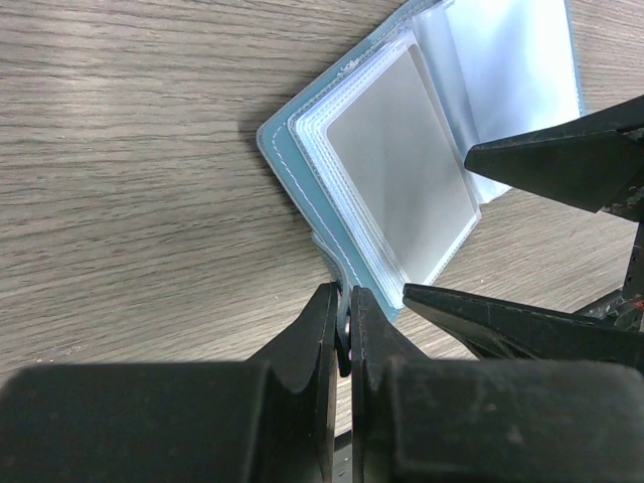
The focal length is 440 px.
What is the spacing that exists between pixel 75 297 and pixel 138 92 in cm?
6.1

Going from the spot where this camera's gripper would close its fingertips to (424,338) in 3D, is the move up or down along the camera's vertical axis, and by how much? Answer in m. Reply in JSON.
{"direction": "down", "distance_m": 0.033}

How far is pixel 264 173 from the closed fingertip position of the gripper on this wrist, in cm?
4.9

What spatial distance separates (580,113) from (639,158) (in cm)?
10.4

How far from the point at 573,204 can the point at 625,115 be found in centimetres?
5.1

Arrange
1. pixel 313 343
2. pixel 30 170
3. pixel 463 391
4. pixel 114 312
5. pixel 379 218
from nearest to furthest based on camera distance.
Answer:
pixel 463 391, pixel 313 343, pixel 30 170, pixel 114 312, pixel 379 218

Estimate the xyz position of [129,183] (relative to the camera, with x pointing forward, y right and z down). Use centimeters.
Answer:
(12.9, -5.5, -1.7)

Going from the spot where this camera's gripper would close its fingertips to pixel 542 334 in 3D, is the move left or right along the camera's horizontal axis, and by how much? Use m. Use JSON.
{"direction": "right", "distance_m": 0.057}

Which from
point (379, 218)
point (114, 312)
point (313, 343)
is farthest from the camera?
point (379, 218)

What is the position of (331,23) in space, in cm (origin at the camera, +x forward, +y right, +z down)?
(15.0, 0.4, -7.6)

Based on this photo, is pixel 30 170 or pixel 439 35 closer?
pixel 30 170

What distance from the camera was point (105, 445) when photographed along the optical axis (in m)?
0.031

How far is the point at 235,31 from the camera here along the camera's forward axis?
0.438ft

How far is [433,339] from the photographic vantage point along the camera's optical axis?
234mm

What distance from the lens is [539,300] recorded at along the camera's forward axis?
0.957 ft

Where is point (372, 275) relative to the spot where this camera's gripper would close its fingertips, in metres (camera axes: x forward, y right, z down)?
(0.022, 0.014, -0.005)

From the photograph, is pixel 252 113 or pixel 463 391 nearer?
pixel 463 391

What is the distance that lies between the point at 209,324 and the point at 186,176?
5.3cm

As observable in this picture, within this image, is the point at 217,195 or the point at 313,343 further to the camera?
the point at 217,195

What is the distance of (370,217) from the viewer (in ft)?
0.534

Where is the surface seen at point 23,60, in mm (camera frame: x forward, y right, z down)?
(109, -72, -44)

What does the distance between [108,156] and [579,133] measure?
154 millimetres

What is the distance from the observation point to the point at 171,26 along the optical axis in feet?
0.406

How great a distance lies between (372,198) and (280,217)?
1.37 inches

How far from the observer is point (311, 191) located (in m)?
0.147

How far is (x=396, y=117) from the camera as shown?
16.3 cm

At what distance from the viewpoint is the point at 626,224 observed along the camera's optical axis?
34.5 cm
